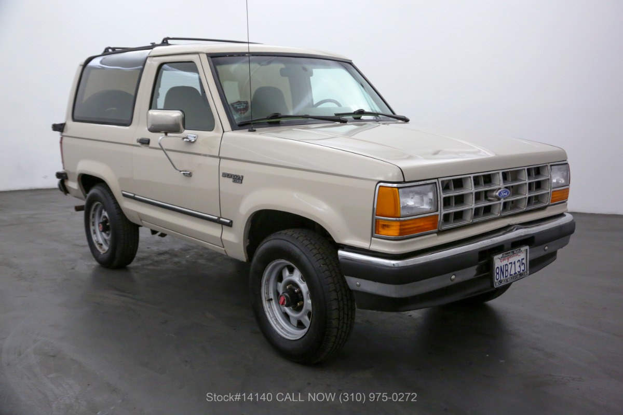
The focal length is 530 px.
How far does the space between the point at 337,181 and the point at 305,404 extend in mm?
1128

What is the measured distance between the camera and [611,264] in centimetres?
497

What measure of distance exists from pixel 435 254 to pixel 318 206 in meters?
0.63

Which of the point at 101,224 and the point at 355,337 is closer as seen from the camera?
the point at 355,337

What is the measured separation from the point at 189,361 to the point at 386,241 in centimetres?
142

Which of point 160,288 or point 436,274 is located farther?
point 160,288

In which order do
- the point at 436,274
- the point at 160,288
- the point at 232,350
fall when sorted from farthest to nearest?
the point at 160,288 → the point at 232,350 → the point at 436,274

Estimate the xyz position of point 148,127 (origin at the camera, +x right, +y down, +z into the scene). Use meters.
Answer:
(-1.08, -0.53, 3.50)

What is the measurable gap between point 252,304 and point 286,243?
1.89 feet

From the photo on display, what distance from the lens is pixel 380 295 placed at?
2516mm

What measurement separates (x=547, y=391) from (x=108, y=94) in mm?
3937

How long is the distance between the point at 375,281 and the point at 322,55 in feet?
7.35

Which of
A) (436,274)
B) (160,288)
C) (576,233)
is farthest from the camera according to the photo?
(576,233)

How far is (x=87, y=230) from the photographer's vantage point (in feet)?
16.0

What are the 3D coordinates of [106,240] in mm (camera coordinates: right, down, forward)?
(-1871, 300, 4824)

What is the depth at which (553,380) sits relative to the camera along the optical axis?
287 cm

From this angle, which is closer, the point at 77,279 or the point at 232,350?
the point at 232,350

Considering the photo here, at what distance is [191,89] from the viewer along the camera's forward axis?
363 cm

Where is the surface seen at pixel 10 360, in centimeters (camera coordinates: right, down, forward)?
(-175, 89, 308)

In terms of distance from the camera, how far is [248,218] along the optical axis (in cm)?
315

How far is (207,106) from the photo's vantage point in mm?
3467

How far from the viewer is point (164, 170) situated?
3740 millimetres

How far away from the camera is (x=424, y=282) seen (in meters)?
2.53
